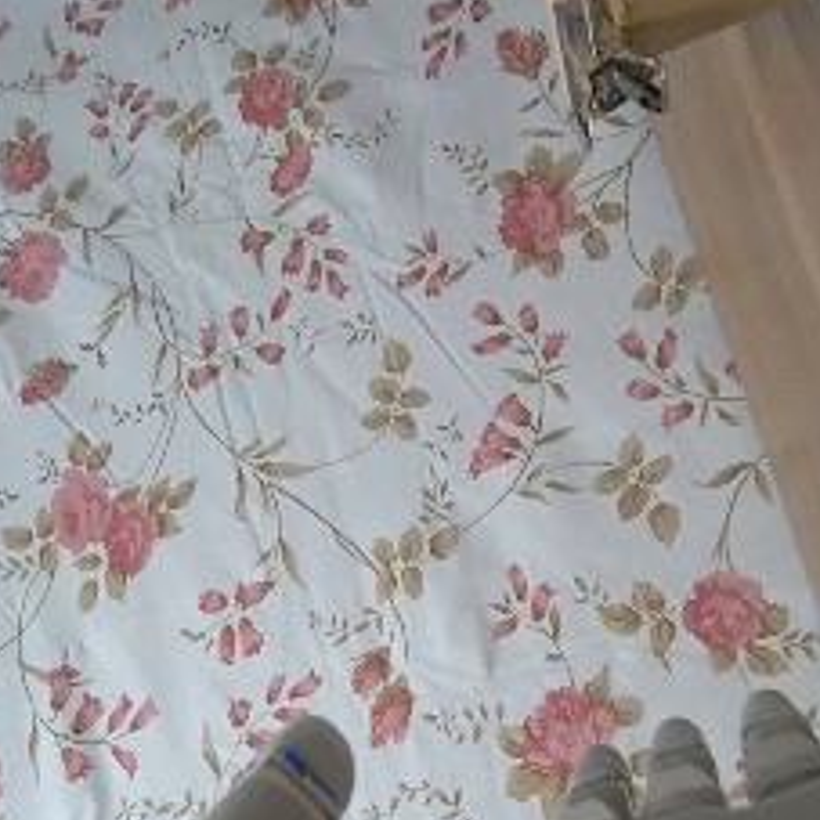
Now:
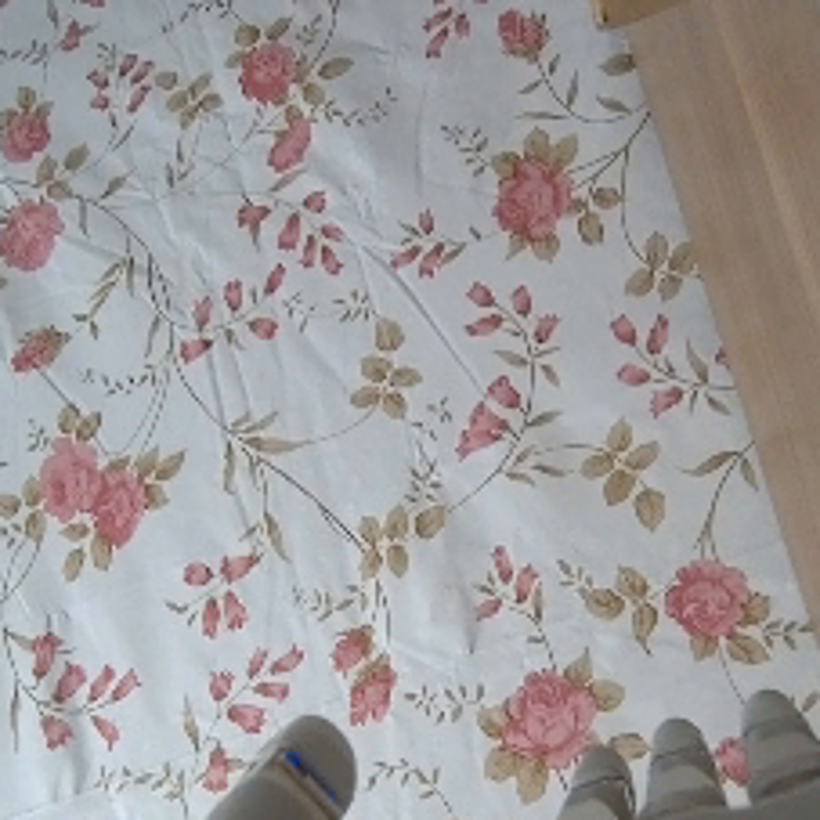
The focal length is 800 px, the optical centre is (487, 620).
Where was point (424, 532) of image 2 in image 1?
[439, 553]
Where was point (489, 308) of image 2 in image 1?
[496, 327]
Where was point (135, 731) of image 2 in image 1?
[155, 761]
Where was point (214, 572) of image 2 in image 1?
[229, 599]
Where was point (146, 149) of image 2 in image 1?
[147, 178]
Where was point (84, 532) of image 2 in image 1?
[98, 563]
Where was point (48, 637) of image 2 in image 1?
[64, 669]
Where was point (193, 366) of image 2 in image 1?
[201, 393]
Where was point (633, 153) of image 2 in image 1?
[636, 168]
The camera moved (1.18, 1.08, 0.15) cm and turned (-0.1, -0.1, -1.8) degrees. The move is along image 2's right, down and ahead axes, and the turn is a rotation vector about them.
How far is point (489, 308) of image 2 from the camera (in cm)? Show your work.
In image 1: (496, 327)
Lens distortion: small, but non-square pixels can throw off triangulation
Estimated depth ≈ 55.2 cm
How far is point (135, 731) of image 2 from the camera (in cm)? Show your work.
In image 1: (155, 761)
Lens distortion: small, but non-square pixels can throw off triangulation
Estimated depth ≈ 54.6 cm
